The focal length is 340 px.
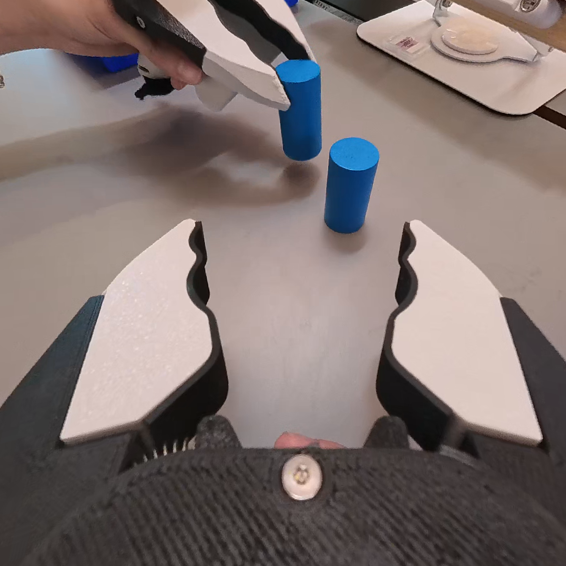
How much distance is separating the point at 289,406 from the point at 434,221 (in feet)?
0.53

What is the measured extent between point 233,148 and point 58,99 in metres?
0.19

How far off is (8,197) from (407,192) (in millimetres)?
306

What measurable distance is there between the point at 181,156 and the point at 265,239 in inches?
4.48

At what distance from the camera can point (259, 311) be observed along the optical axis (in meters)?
0.21

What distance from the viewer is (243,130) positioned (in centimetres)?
29.4

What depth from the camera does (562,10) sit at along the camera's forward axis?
0.19m

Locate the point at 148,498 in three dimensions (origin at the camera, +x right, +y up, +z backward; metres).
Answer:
(-0.019, -0.029, -0.053)

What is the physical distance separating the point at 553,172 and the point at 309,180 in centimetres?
20.0

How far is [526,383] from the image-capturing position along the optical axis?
0.222 ft

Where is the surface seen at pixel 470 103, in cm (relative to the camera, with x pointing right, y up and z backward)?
(18.4, 17.6, -30.4)

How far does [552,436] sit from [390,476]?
1.24 inches

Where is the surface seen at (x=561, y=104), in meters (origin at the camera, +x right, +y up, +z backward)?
(0.273, 0.175, -0.298)

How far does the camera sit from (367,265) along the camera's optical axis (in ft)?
0.74

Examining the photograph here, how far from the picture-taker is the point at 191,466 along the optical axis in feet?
0.18

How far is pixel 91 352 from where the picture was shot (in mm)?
78

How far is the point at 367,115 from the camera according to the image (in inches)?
11.76

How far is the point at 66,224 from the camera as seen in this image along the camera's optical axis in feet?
0.82
